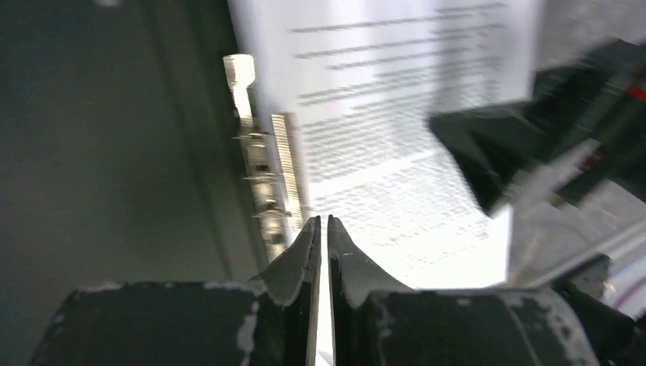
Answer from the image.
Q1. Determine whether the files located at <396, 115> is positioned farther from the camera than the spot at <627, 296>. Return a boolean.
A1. False

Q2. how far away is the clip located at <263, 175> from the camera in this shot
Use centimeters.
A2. ~19.9 centimeters

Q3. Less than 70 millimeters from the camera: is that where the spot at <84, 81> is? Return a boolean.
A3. False

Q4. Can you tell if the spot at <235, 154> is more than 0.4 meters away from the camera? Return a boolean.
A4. False

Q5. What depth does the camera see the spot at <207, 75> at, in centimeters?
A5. ~17.2 centimeters

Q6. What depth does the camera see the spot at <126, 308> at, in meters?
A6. ~0.031 meters

